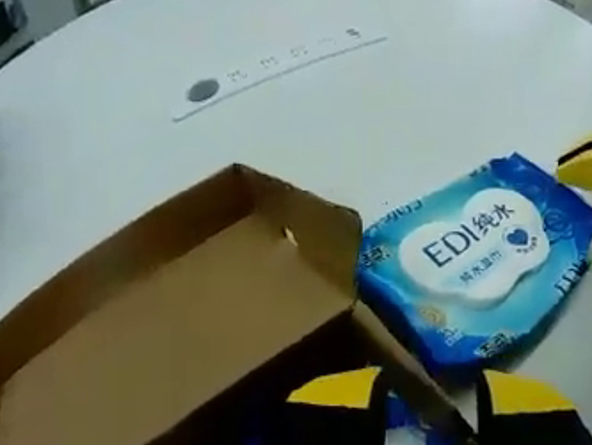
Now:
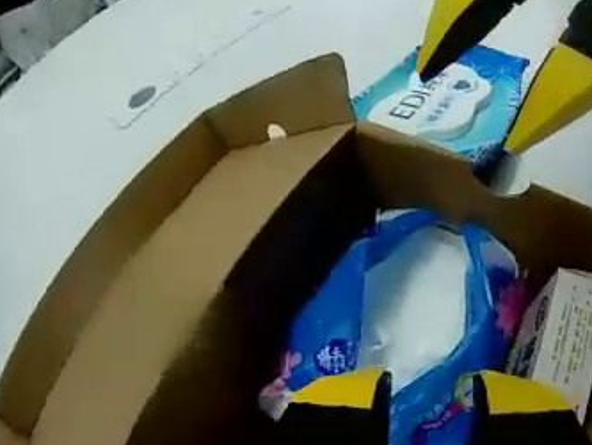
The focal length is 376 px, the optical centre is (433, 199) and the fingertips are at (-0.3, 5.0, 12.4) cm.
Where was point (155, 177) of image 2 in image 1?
[180, 210]
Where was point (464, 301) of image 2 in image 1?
out of view
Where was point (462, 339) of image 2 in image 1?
out of view
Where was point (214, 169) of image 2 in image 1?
[237, 225]
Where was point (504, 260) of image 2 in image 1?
out of view
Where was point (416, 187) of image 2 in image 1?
[399, 384]
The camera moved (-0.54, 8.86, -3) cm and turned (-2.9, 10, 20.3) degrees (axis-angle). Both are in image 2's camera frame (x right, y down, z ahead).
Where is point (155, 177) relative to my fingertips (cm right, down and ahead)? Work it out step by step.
Match in image 1: (180, 210)
Lens distortion: too large to triangulate
Depth by eye ≈ 21.3 cm
Right of the camera ≈ -19.8 cm
Down from the camera ≈ -1.6 cm
Offset = (right, down, depth) - fingertips = (-19.8, -1.6, 21.3) - (-0.3, 5.0, 12.4) = (-19.5, -6.6, 8.9) cm
Would closing now pinch that exact spot? no
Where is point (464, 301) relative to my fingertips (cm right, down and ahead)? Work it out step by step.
Match in image 1: out of view, so can't triangulate
Depth by eye ≈ 16.5 cm
Right of the camera = (x - centre x) · depth / focal length = (464 - 433) · 16.5 / 376 = 1.4 cm
Down from the camera = (y - centre y) · depth / focal length = (301 - 199) · 16.5 / 376 = 4.5 cm
Offset = (right, down, depth) - fingertips = (1.4, 4.5, 16.5) - (-0.3, 5.0, 12.4) = (1.7, -0.5, 4.1) cm
Would closing now pinch that exact spot? no
